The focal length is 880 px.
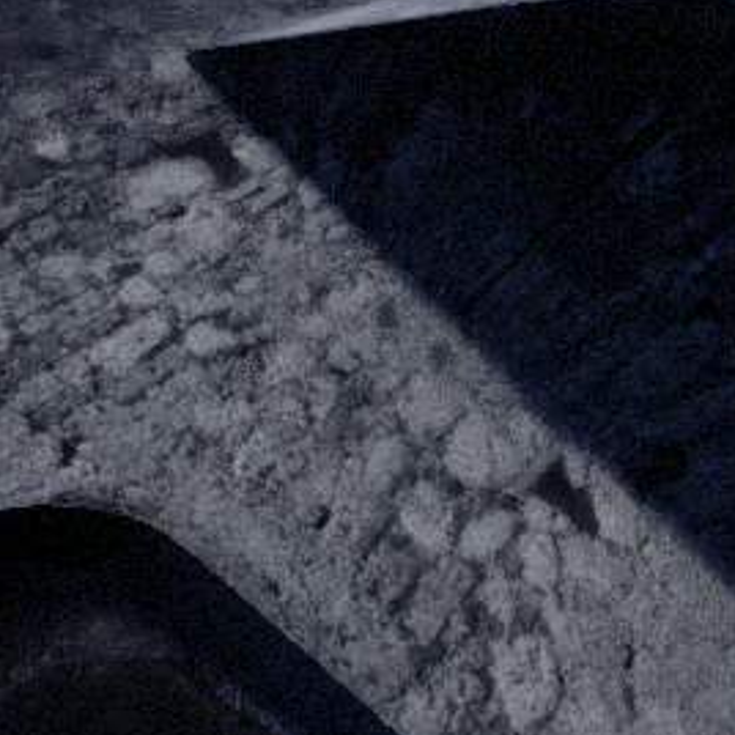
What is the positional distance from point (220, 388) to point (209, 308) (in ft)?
0.86

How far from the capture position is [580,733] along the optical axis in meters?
2.25

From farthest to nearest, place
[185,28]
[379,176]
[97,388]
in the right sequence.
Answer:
1. [185,28]
2. [379,176]
3. [97,388]

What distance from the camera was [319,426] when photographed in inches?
93.3

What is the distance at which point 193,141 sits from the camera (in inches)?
109

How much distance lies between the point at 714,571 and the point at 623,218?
1.17 meters

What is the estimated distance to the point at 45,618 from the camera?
6.48ft

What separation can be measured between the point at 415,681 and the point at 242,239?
135cm

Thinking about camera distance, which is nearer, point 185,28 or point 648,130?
point 648,130

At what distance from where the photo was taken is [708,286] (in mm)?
2596

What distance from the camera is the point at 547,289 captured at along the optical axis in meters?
2.81

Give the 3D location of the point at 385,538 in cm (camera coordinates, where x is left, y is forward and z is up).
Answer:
(-3, 227, -45)

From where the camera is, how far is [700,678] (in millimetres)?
2610

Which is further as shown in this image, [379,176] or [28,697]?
[379,176]

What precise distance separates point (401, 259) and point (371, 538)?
107 cm

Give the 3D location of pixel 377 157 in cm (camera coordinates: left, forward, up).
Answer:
(-1, 283, 65)

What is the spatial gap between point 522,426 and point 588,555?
437 millimetres

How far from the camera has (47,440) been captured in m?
1.89

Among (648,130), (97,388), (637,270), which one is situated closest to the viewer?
(97,388)

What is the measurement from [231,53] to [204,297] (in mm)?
960

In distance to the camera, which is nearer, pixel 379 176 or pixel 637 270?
pixel 637 270

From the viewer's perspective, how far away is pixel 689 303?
2642 mm

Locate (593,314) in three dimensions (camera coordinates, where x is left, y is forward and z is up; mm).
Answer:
(-653, 2784, 150)
